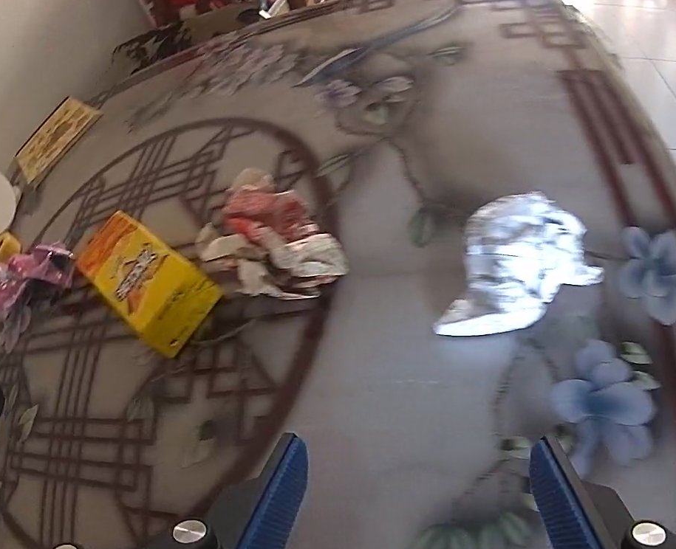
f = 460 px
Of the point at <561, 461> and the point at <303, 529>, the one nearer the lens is the point at <561, 461>.
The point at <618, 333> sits 20.1 cm from the camera.
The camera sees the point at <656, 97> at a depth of 126.9 cm.
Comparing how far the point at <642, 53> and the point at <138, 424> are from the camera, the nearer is the point at <138, 424>.
